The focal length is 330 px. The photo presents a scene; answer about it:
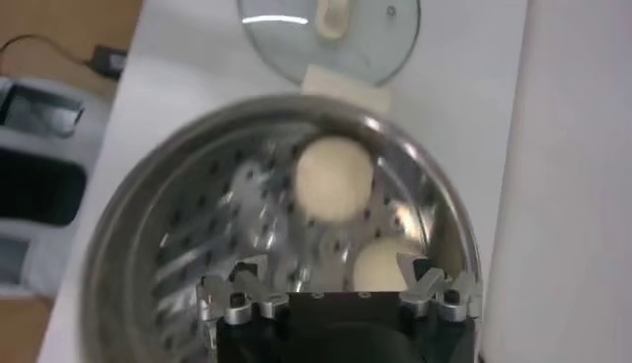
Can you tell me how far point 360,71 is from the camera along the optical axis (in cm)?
49.3

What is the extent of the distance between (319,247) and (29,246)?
2.857 feet

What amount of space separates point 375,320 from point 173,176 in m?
0.21

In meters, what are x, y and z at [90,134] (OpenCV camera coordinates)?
(-0.616, -0.143, 0.869)

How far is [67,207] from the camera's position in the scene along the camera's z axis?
81.2 cm

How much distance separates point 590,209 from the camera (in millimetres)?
521

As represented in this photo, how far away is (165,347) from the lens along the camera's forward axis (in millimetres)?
276

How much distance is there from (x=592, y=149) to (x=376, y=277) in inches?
18.83

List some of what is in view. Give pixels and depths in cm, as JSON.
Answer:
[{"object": "lid", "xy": [375, 39], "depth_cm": 50.2}, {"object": "steamer", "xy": [148, 212], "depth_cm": 27.7}]

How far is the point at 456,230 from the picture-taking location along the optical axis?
0.28m

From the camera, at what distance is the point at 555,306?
52.0 centimetres

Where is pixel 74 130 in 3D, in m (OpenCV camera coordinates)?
(-0.664, -0.155, 0.875)

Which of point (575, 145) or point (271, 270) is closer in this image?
point (271, 270)

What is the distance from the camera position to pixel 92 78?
1.07m

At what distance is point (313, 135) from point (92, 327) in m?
0.22

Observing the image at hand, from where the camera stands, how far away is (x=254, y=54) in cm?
46.9

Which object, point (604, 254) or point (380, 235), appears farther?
point (604, 254)
